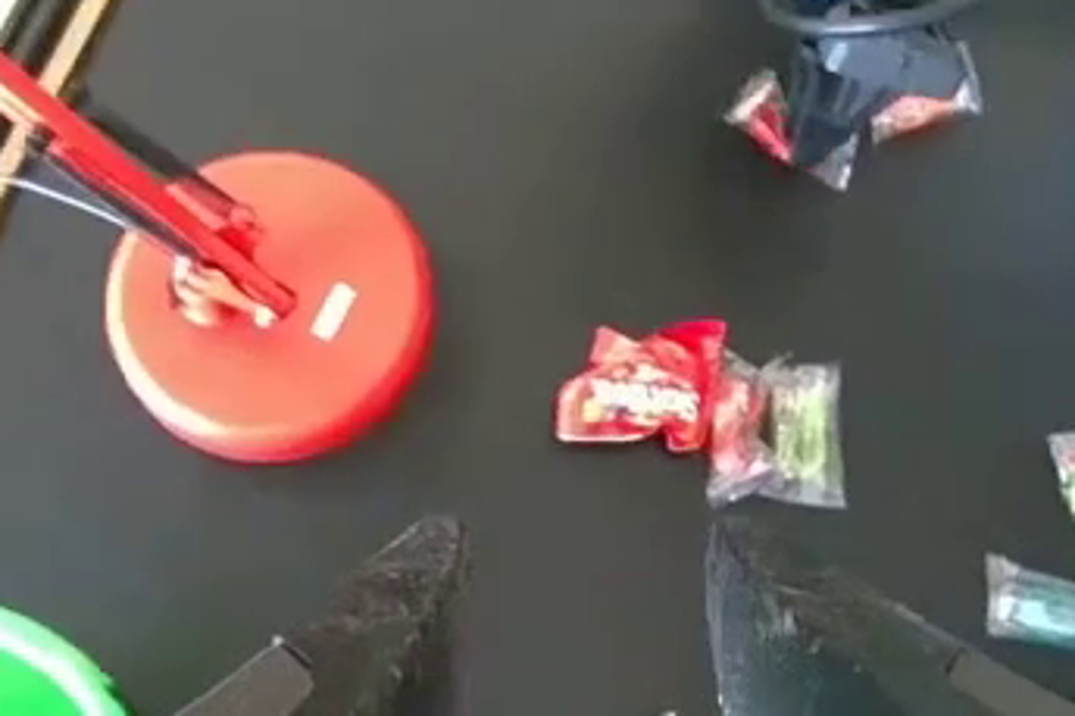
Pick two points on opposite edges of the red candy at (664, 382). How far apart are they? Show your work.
True size ≈ 6.7 cm
Edges: (575, 375), (715, 387)
Size in pixels = √((715 − 575)² + (387 − 375)²) = 141 px
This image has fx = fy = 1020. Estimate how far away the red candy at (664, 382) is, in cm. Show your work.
Depth = focal length × true size / size in pixels = 1020 × 6.7 / 141 = 48.5 cm
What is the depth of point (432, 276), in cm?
49.6
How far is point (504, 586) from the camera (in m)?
0.453
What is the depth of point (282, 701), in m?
0.065
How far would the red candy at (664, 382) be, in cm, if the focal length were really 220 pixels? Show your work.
Depth = focal length × true size / size in pixels = 220 × 6.7 / 141 = 10.5 cm
